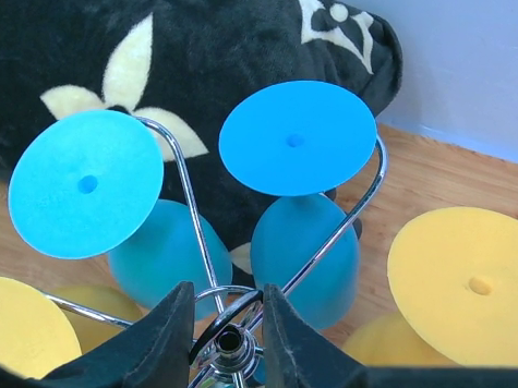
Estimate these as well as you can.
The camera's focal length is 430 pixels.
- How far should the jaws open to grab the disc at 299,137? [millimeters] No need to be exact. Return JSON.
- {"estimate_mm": 74}
